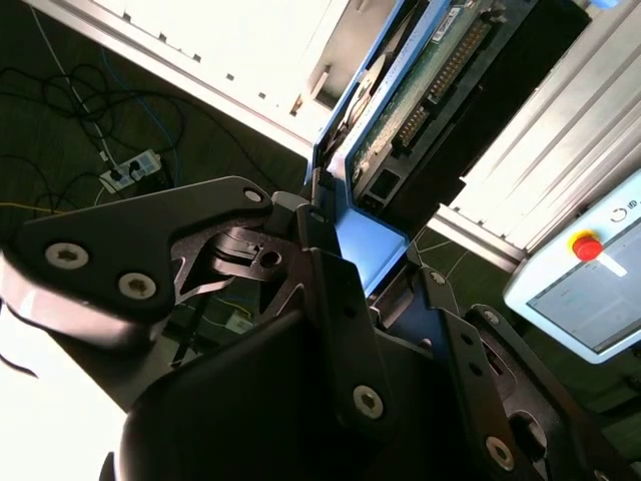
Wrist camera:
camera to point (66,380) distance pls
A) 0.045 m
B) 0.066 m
B
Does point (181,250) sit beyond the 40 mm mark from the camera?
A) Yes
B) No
A
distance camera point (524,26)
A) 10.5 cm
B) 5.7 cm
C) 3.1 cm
A
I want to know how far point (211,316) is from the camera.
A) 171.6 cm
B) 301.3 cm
A
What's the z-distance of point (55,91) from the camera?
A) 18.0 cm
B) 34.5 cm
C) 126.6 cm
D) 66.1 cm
C
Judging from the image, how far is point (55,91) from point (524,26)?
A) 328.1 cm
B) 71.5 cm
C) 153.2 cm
C
